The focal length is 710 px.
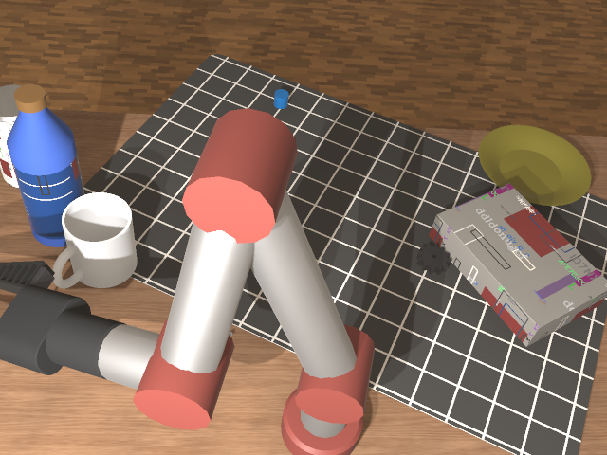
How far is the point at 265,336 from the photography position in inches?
31.69

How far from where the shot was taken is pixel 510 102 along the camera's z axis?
2152 mm

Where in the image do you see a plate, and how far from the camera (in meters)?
(535, 164), 1.035 meters

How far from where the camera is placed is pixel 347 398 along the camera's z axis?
609 mm

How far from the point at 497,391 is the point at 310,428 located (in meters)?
0.230

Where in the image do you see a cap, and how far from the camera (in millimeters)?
[281, 99], 1044 millimeters

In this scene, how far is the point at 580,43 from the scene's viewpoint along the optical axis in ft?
7.888

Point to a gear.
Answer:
[433,259]

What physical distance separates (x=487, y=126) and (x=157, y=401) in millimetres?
1717

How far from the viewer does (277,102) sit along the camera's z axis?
3.450 feet

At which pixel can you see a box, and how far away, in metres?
(519, 263), 0.858 metres

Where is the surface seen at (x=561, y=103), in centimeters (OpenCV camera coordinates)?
(79.6, -38.1, 217.6)

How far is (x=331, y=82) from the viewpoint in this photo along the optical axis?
2121mm

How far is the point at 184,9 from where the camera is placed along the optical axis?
89.97 inches

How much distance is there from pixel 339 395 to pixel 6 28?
1.921 m

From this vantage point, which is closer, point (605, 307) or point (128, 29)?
point (605, 307)

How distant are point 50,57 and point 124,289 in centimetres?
145.4

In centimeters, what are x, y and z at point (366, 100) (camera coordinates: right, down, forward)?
(18.6, -37.7, 208.8)

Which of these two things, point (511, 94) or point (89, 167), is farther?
point (511, 94)

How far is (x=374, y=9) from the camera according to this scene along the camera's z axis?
7.872 feet

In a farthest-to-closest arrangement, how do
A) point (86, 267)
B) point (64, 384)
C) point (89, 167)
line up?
point (89, 167), point (86, 267), point (64, 384)
